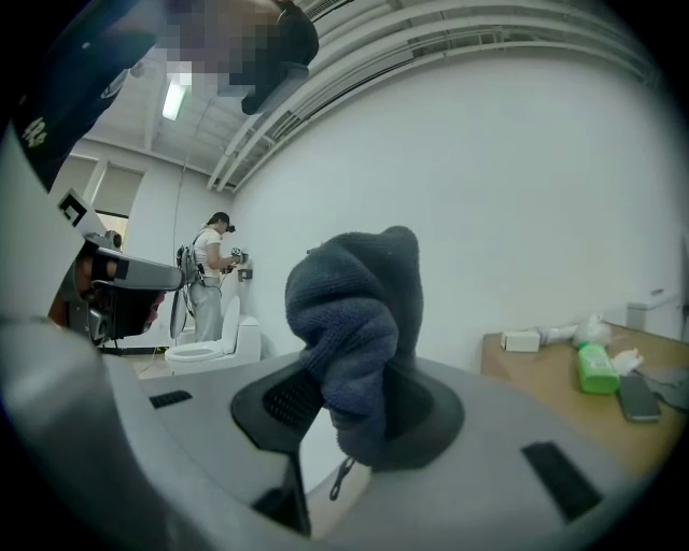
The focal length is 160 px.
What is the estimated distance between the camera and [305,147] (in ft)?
4.24

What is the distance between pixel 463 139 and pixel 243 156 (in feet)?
7.26

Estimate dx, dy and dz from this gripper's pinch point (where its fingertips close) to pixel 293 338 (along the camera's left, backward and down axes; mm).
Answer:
(398, -1004, 439)

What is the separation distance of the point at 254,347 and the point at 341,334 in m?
1.39

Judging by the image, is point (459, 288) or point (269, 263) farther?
point (269, 263)

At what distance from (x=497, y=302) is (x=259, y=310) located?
66.76 inches

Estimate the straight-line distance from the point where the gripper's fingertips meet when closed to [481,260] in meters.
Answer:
0.70

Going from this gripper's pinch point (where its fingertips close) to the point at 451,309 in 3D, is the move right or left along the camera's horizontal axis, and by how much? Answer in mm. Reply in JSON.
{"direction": "right", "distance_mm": 431}

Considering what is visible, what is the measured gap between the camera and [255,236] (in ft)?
5.22

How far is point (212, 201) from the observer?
6.693 ft

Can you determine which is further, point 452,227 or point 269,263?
point 269,263

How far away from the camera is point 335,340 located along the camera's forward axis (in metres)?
0.07

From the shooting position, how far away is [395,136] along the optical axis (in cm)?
80.0

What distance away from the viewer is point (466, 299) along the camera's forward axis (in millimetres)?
567

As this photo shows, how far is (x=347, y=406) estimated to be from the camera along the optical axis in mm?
65

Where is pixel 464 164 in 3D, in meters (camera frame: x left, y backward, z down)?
(-0.548, -0.589, -0.509)

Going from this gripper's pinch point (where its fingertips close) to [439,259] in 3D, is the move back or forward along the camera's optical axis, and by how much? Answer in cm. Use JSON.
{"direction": "forward", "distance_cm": 53.5}

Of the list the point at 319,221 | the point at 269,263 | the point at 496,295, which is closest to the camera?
the point at 496,295

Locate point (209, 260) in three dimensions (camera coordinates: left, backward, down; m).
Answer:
(1.157, -1.109, -0.088)

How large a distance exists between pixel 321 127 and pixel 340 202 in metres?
0.96

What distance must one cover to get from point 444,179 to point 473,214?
22.4 centimetres

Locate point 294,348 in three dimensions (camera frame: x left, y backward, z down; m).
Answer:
(0.399, -1.101, 0.565)

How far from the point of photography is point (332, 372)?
2.73 inches

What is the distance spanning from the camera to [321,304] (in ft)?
0.24

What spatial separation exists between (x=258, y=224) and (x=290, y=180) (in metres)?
0.59

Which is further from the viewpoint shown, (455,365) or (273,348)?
(273,348)

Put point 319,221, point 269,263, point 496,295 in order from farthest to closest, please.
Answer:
point 269,263 > point 319,221 > point 496,295
